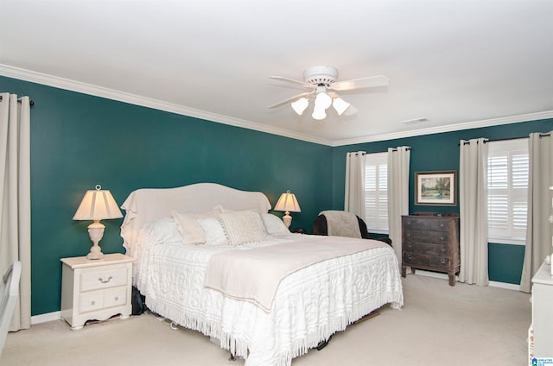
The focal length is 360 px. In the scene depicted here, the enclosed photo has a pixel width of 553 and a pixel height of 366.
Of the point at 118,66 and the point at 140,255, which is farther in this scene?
the point at 140,255

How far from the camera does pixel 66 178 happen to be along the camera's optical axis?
3652mm

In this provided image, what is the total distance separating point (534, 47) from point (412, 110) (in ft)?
6.41

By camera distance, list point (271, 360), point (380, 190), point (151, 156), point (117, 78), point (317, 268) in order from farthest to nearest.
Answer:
point (380, 190), point (151, 156), point (117, 78), point (317, 268), point (271, 360)

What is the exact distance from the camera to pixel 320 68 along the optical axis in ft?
9.96

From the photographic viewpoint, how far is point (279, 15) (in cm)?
226

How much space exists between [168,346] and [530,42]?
368 cm

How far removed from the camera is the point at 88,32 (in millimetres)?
2551

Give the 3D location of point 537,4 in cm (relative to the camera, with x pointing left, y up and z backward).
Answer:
(-153, 105, -210)

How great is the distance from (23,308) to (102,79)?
2277 millimetres

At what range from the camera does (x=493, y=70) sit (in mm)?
3178

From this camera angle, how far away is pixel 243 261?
2816mm

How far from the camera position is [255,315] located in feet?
8.35

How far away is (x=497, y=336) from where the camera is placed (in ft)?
10.7

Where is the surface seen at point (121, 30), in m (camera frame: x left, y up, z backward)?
(1.09, 1.07, -2.52)

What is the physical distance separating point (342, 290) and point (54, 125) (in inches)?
127

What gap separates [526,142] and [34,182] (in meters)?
5.97

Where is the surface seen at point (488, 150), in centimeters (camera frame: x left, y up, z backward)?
(-309, 47, -521)

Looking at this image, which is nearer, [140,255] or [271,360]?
[271,360]

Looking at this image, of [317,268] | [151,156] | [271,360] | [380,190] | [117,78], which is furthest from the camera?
[380,190]

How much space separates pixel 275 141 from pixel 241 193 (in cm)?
121

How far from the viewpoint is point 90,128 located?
3828mm
